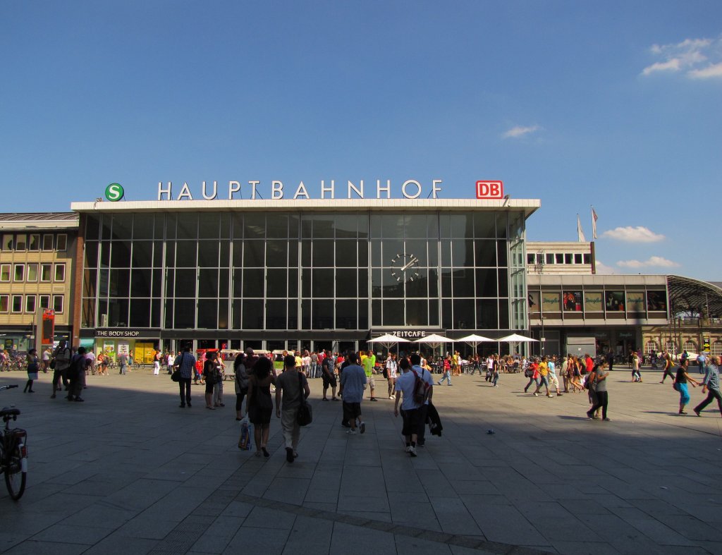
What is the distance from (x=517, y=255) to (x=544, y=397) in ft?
84.0

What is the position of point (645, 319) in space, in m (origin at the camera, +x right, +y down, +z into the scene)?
(28.77, 4.21, 57.34)

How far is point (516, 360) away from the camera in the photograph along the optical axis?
41688 millimetres

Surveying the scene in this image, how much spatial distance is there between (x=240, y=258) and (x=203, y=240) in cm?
338

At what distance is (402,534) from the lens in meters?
5.75

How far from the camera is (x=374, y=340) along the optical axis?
119 feet

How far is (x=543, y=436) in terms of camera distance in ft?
40.3

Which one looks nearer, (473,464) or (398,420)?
(473,464)

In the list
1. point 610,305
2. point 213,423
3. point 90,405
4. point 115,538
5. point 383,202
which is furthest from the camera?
point 610,305

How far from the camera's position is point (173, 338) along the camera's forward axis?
45000 mm

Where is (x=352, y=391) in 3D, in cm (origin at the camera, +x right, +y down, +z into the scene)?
(-18, 252, 1259)

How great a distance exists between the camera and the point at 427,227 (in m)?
45.7

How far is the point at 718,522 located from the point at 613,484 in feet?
5.69

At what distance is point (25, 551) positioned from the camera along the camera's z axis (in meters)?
4.94

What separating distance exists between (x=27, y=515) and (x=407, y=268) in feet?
131

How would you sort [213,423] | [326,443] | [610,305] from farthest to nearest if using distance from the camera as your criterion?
1. [610,305]
2. [213,423]
3. [326,443]

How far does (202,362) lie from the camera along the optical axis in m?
29.1

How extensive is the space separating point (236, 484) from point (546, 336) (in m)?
55.8

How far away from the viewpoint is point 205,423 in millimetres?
13367

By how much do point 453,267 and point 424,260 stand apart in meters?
2.30

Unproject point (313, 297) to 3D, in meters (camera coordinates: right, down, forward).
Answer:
(-3.77, 1.62, 44.97)

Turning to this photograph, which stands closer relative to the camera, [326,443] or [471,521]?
[471,521]

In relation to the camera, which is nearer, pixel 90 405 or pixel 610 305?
pixel 90 405
